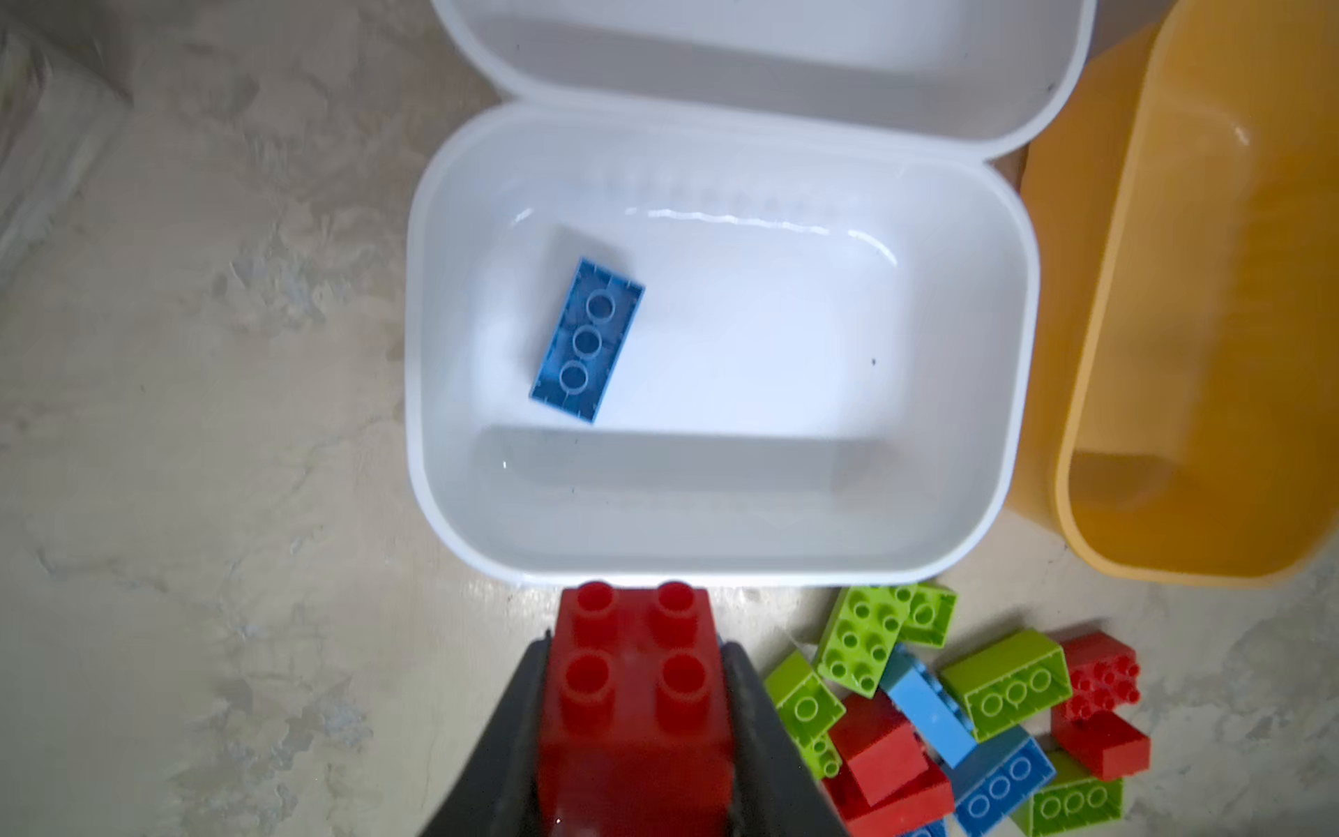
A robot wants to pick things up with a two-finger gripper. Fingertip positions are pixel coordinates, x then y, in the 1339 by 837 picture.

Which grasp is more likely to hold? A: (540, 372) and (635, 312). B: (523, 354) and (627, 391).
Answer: B

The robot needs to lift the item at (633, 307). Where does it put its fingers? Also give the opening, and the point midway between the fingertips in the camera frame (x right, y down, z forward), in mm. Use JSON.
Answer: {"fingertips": [[536, 319], [638, 364]], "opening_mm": 53, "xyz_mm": [-27, -28, 226]}

